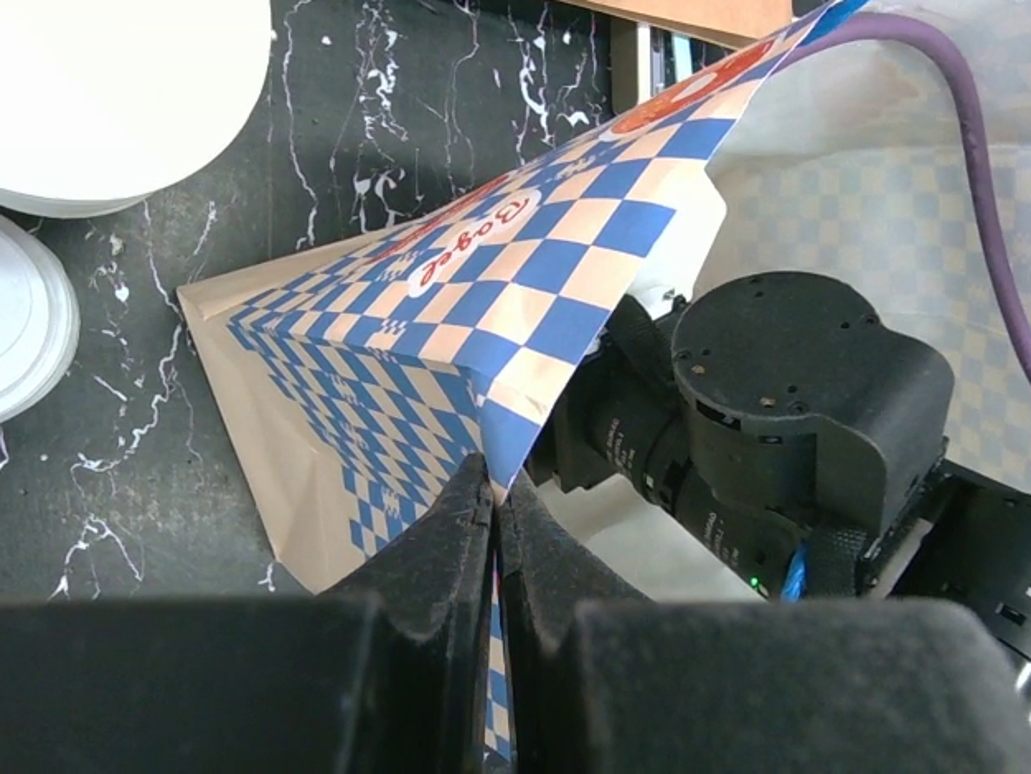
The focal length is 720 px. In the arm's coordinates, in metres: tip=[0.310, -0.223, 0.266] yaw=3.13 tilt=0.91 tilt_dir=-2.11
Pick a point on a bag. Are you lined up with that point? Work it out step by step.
Bag: pixel (365, 390)
Going straight down, the gripper lands at: (408, 437)
Error right in the image ≈ -0.008 m
Error up in the image ≈ 0.012 m
Image right, in the arm's axes = (cos(yaw), sin(yaw)) = (cos(3.13), sin(3.13)) = (-1.000, 0.012)
Image up, in the arm's axes = (-sin(yaw), cos(yaw)) = (-0.012, -1.000)
Move = error right × image right + error up × image up = -0.008 × (-1.000, 0.012) + 0.012 × (-0.012, -1.000) = (0.008, -0.012) m
New position = tip + move = (0.310, -0.223) + (0.008, -0.012) = (0.318, -0.235) m
Distance to move = √(0.008² + (-0.012)²) = 0.014 m
Lined up (within 0.02 m)? 0.014 < 0.02, so yes
